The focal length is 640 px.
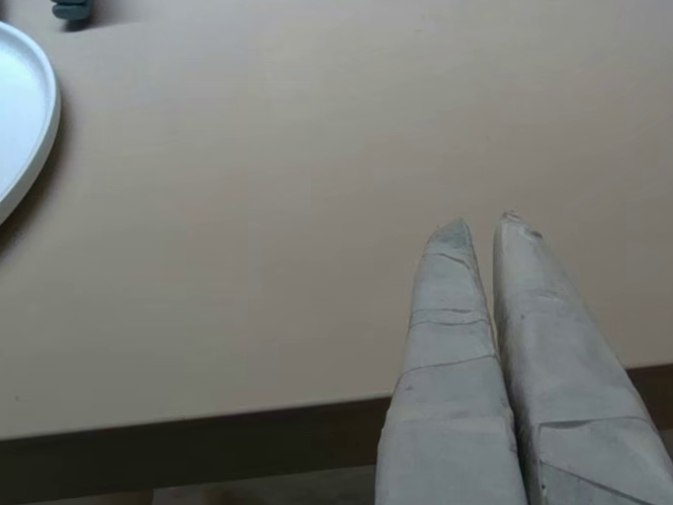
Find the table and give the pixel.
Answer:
[496, 64]

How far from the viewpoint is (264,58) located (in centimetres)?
35.1

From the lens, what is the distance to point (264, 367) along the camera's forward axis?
8.92 inches

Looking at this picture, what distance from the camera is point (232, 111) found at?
0.326 m

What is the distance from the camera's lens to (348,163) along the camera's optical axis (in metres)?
0.289

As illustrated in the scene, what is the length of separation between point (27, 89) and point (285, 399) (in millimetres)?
229

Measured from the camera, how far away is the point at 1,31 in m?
0.373

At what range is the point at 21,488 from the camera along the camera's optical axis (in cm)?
24.7

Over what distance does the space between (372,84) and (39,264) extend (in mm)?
170

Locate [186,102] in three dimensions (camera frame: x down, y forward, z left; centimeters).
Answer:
(-7.5, 33.7, 7.3)

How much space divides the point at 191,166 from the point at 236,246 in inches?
2.29

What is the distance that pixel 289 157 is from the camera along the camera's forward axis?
0.297 metres

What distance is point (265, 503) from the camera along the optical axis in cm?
61.4

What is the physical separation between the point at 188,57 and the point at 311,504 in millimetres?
427

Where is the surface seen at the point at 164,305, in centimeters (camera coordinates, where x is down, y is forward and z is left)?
(2.0, 25.4, 6.3)
